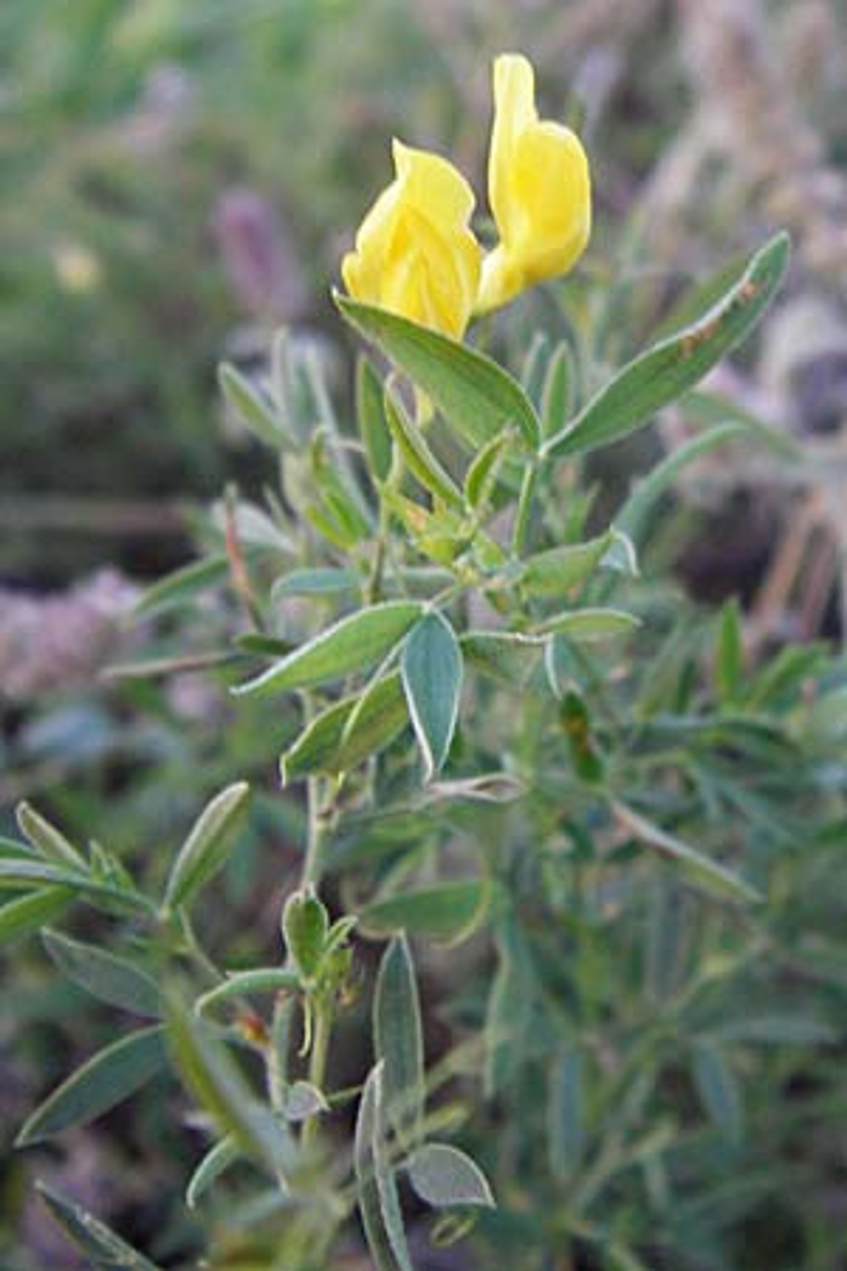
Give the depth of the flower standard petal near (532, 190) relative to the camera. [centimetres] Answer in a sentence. The estimated depth of the flower standard petal near (532, 190) from the camera is 16.6 centimetres.
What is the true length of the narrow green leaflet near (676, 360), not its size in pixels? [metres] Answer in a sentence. In the real world, the longest dimension of the narrow green leaflet near (676, 360) is about 0.021 metres.
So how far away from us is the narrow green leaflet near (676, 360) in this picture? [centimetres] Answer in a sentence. The depth of the narrow green leaflet near (676, 360) is 17.0 centimetres.
